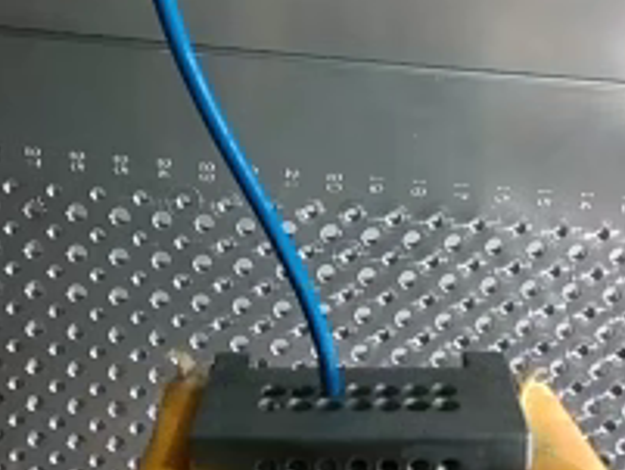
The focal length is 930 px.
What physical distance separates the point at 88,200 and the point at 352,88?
0.135 metres

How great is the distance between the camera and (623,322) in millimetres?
456

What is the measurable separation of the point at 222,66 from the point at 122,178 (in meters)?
0.071

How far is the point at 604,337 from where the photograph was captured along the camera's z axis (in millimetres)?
460

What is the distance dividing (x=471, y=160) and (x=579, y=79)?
0.060 metres

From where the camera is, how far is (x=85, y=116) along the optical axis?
436mm

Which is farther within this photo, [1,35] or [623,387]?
[623,387]

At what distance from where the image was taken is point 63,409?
47.4cm

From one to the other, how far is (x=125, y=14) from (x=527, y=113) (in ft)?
0.609

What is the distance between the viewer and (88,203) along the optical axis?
0.446 metres

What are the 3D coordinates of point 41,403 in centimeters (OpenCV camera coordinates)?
(-13.7, 8.5, 47.7)

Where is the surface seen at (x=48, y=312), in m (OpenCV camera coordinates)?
(-0.129, 0.038, 0.461)

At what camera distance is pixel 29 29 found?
0.428m

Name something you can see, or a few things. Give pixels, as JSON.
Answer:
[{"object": "grey connector", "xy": [359, 406]}, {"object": "blue cable", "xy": [225, 150]}]

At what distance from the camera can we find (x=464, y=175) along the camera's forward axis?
438 mm

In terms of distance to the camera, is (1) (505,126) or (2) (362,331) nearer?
(1) (505,126)

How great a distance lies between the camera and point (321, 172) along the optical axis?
0.440 metres
